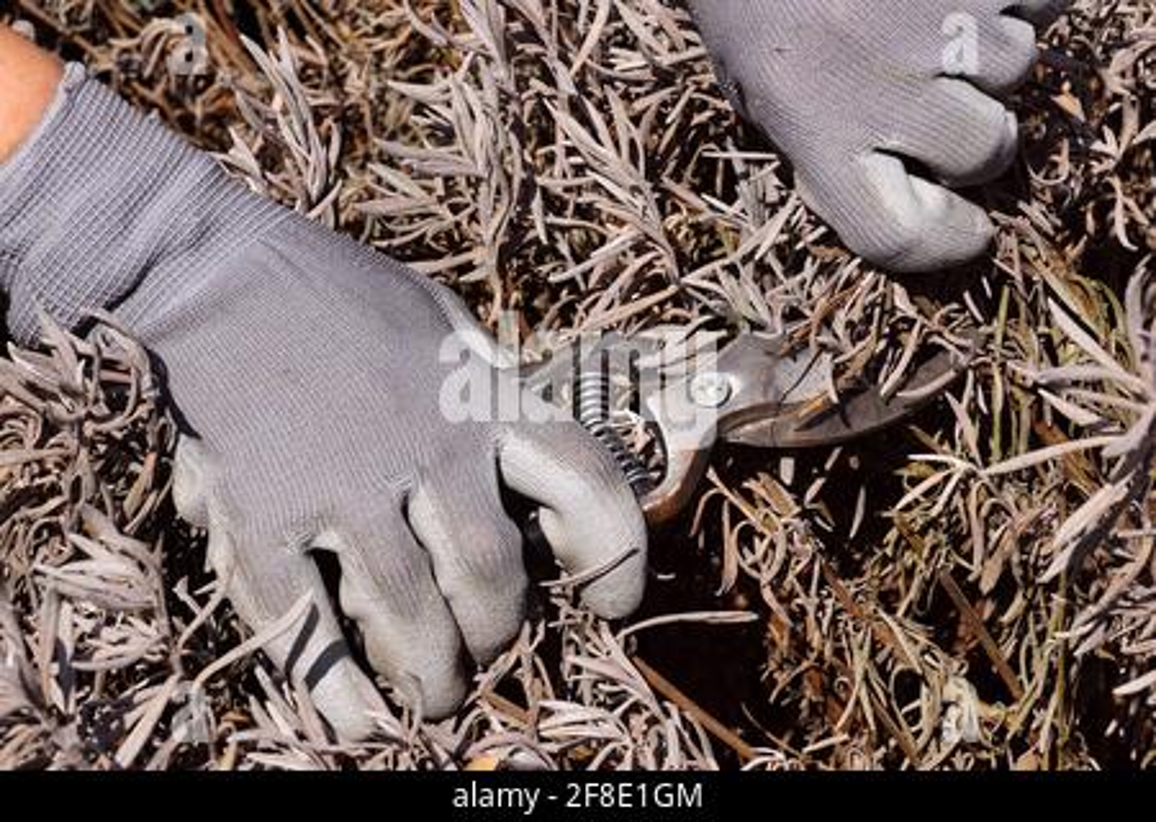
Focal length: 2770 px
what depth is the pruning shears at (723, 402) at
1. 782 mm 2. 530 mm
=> 1. 782 mm
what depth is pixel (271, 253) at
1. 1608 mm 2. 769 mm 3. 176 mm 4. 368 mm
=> 2. 769 mm
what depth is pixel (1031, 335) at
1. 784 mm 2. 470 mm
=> 1. 784 mm
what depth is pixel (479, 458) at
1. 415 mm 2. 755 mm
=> 2. 755 mm
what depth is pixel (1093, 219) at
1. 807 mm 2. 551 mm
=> 1. 807 mm
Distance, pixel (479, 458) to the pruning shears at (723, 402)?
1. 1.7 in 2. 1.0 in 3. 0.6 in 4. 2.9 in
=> 4. 2.9 in
